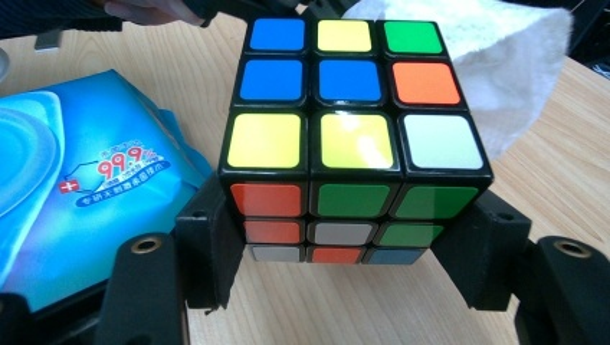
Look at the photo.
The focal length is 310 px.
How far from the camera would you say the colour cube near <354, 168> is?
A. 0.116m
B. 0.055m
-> B
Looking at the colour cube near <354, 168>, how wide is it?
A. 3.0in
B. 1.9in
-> B
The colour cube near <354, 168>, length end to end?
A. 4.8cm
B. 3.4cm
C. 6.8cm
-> C
